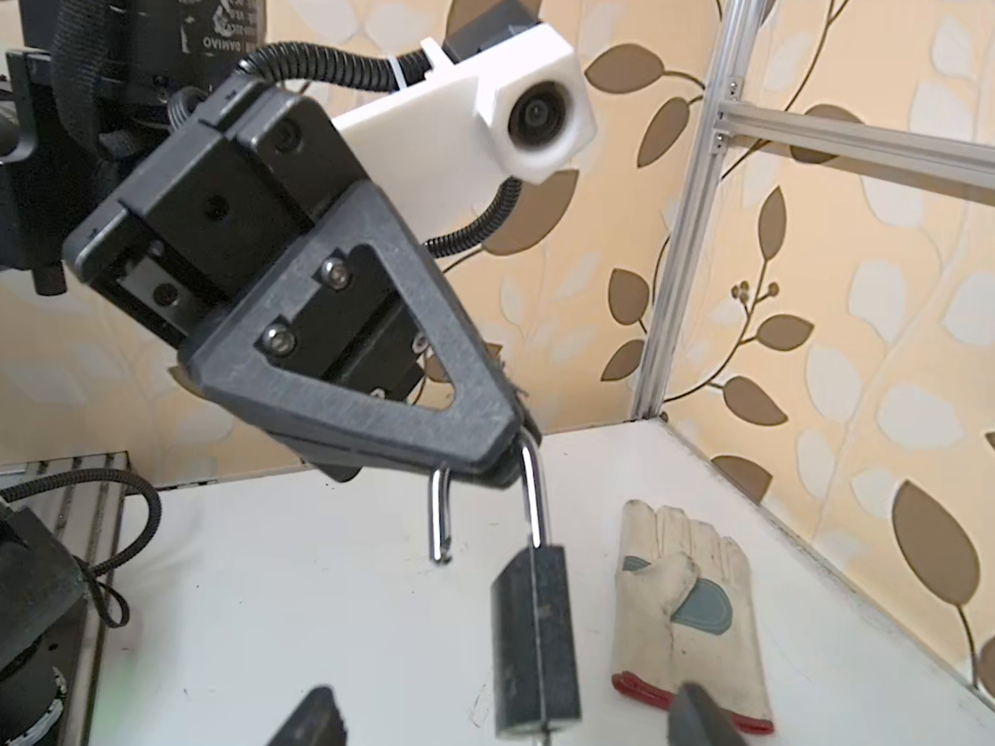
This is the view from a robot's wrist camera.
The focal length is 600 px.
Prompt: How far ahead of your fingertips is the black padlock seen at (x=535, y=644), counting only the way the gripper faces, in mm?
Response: 12

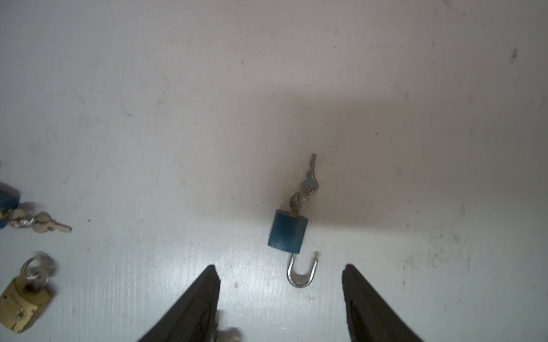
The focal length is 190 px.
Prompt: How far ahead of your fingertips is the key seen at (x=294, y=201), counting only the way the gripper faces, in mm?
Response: 59

